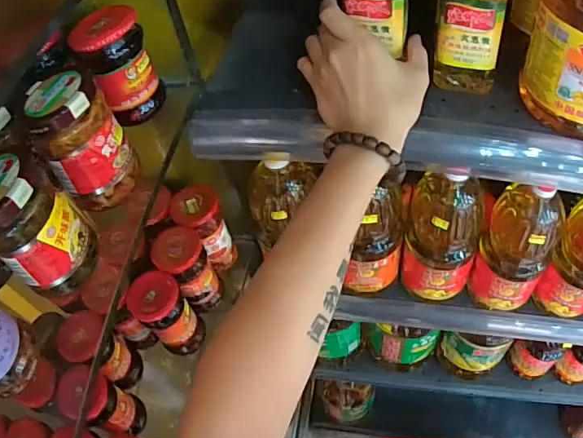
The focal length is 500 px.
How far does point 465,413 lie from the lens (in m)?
1.466

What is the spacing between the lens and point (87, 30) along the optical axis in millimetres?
414

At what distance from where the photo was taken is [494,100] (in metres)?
0.477

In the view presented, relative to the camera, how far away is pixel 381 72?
1.363 feet

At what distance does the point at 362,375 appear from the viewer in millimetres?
1171

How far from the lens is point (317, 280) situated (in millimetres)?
366

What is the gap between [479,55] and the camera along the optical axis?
0.444 metres

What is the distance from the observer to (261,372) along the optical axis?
0.332m

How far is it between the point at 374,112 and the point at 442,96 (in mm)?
108

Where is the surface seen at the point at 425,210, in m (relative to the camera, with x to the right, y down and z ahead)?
(0.174, -0.015, 0.640)

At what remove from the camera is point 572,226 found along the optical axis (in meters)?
0.613

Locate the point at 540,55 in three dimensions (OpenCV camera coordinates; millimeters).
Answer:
(222, -161, 405)

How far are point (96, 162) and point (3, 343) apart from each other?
157mm

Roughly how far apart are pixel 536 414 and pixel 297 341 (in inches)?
54.10

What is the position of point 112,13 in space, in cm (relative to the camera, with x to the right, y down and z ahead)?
(-17.0, -20.3, 42.9)

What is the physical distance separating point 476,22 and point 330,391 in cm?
111.5
